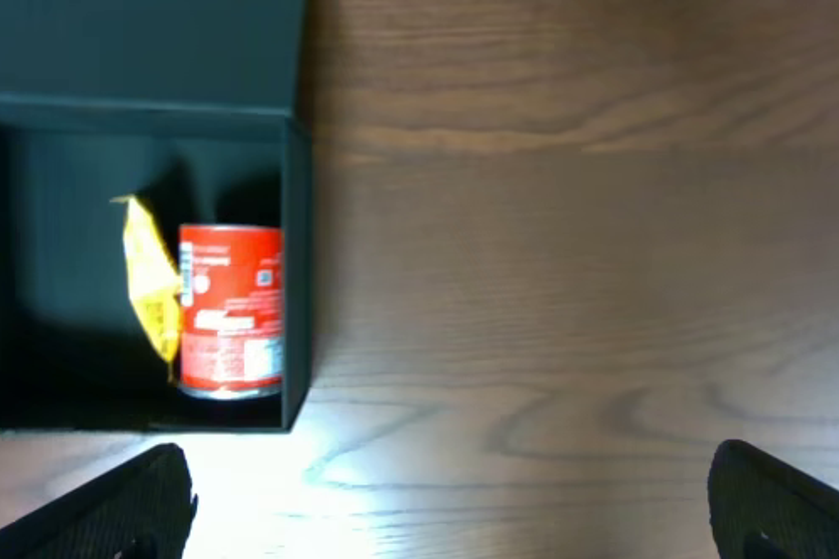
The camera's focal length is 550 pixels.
Input: Which horizontal and vertical shift centers the end effector on the matte dark teal-black square box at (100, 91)?
A. left 181 mm; down 45 mm
B. right 181 mm; down 45 mm
C. left 181 mm; up 45 mm
D. right 181 mm; up 45 mm
Output: C
Input: What distance lies between the red can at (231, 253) and the tips of the gripper?
A. 1205 mm
B. 2633 mm
C. 552 mm
D. 253 mm
Output: D
Input: Is the yellow packet sitting left or right of the fingertips?
A. left
B. right
Output: A
Input: So how far away from us is the yellow packet in this picture?
A. 66 mm
B. 332 mm
C. 194 mm
D. 113 mm
Output: B
